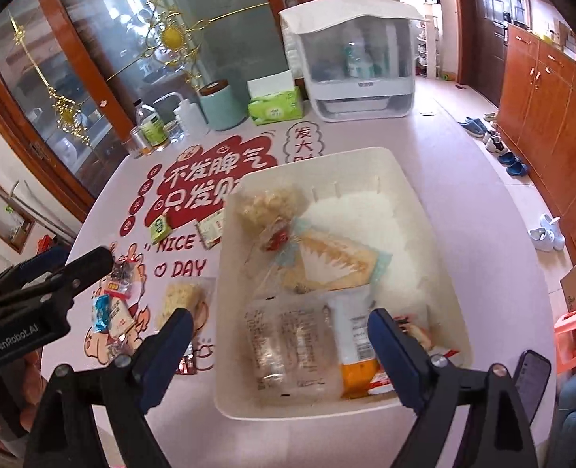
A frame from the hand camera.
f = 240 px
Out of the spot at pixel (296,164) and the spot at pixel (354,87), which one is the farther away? spot at pixel (354,87)
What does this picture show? A black gripper reaches over a table holding a white bin of packaged items, with small packets and other household things around it.
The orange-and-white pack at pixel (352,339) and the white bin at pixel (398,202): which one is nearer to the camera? orange-and-white pack
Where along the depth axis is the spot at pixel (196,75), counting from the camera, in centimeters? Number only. 58.9
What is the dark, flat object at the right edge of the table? It looks like a black smartphone.
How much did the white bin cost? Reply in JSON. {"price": null, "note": "can't tell from the photo"}
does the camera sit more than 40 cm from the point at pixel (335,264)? No
